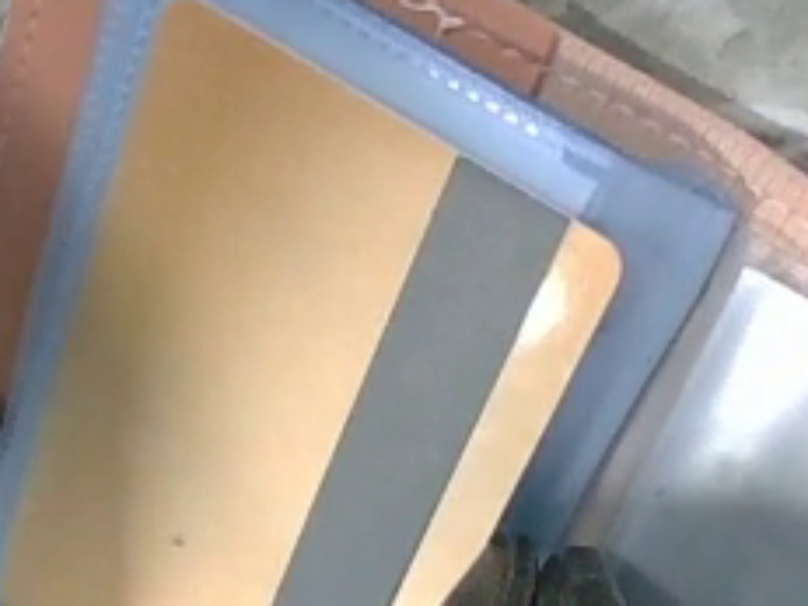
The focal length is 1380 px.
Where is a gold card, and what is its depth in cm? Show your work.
Position in the image: (334, 331)
Edges: (72, 316), (493, 530)
Size in the image = √((493 − 72)² + (530 − 316)²) = 472 px
Physical size ≈ 5.4 cm
Distance from the camera = focal length × physical size / size in the image = 1380 × 5.4 / 472 = 15.8 cm
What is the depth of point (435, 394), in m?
0.144
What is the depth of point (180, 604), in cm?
16.5
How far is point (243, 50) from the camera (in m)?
0.138
